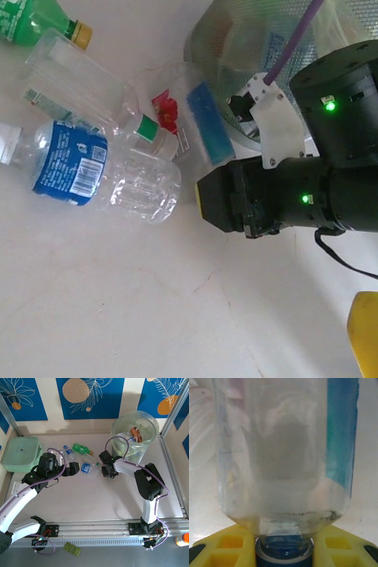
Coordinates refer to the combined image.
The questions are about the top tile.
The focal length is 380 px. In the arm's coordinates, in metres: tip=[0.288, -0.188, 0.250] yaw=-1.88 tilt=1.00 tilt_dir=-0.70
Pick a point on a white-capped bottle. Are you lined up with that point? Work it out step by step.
White-capped bottle: pixel (87, 170)
Spot straight below the gripper: (3, 339)
Error right in the image ≈ 0.035 m
Error up in the image ≈ 0.121 m
Image right, in the arm's axes = (cos(yaw), sin(yaw)) = (cos(-1.88), sin(-1.88)) = (-0.304, -0.953)
Image up, in the arm's axes = (-sin(yaw), cos(yaw)) = (0.953, -0.304)
Move = error right × image right + error up × image up = 0.035 × (-0.304, -0.953) + 0.121 × (0.953, -0.304) = (0.105, -0.070) m
Goal = tip + move = (0.288, -0.188) + (0.105, -0.070) = (0.393, -0.258) m
Distance to move = √(0.105² + (-0.070)²) = 0.126 m
Lined up (within 0.02 m)? 0.126 ≥ 0.02, so no
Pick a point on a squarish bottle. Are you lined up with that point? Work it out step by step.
Squarish bottle: pixel (77, 89)
Spot straight below the gripper: (3, 339)
Error right in the image ≈ 0.022 m
Error up in the image ≈ 0.199 m
Image right, in the arm's axes = (cos(yaw), sin(yaw)) = (cos(-1.88), sin(-1.88)) = (-0.304, -0.953)
Image up, in the arm's axes = (-sin(yaw), cos(yaw)) = (0.953, -0.304)
Move = error right × image right + error up × image up = 0.022 × (-0.304, -0.953) + 0.199 × (0.953, -0.304) = (0.183, -0.081) m
Goal = tip + move = (0.288, -0.188) + (0.183, -0.081) = (0.471, -0.269) m
Distance to move = √(0.183² + (-0.081)²) = 0.200 m
Lined up (within 0.02 m)? 0.200 ≥ 0.02, so no
